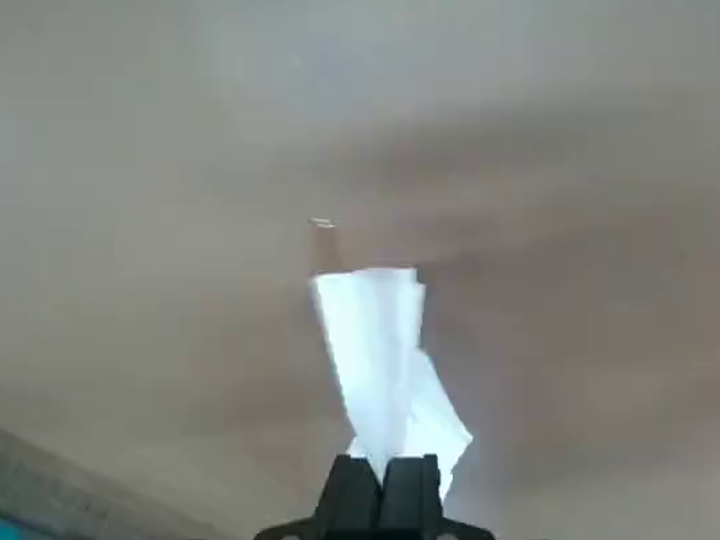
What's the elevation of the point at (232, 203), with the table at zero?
0 mm
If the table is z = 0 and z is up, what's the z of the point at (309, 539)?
229 mm
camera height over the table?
302 mm
